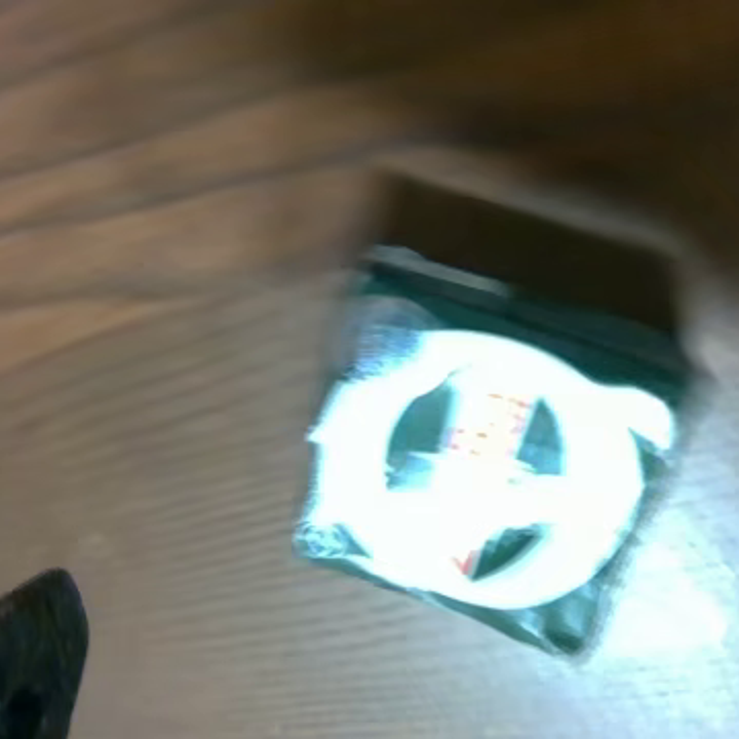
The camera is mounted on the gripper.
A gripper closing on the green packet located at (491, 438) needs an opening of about 6.2 centimeters.
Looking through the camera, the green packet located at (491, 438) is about 12.0 centimeters away.
